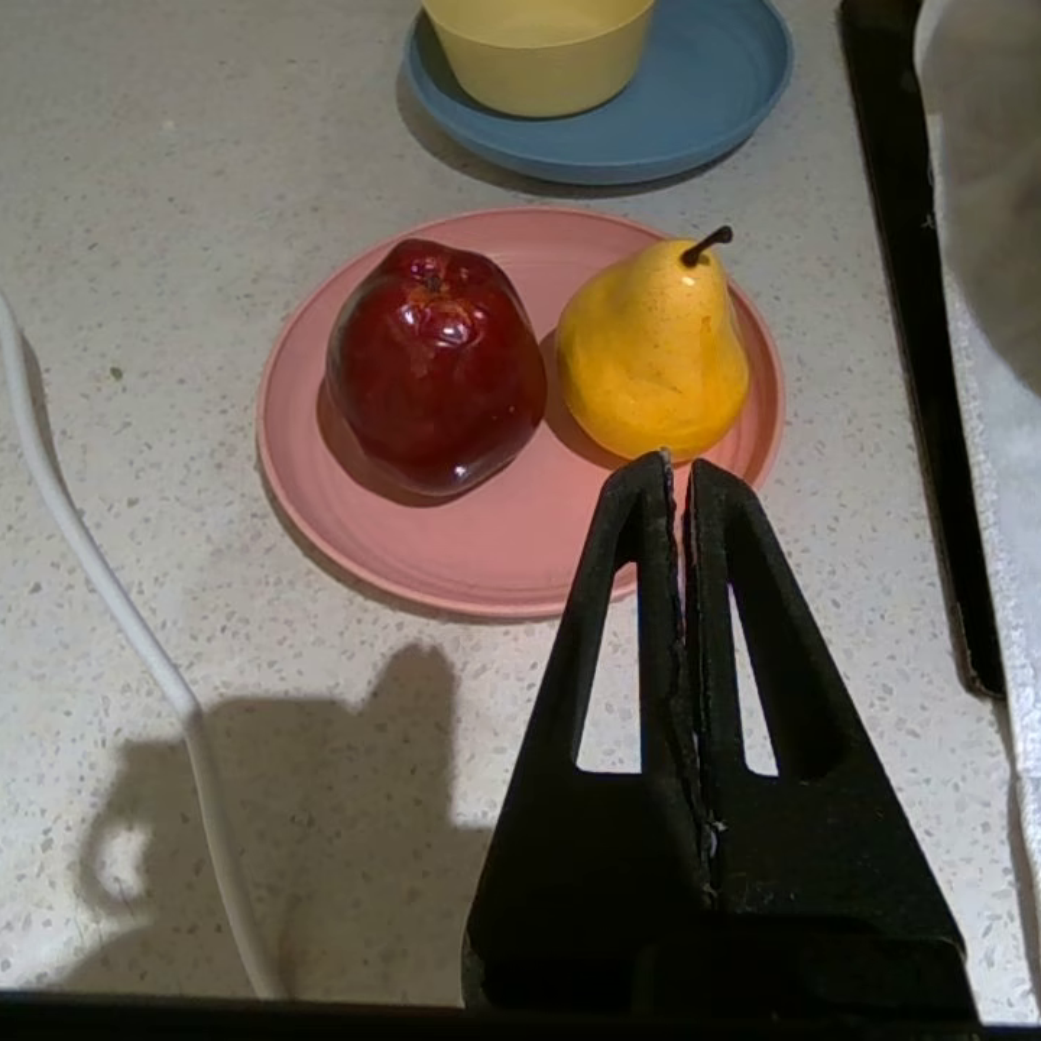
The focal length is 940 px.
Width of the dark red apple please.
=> 7.2 cm
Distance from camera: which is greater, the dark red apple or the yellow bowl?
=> the yellow bowl
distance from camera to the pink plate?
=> 32.3 cm
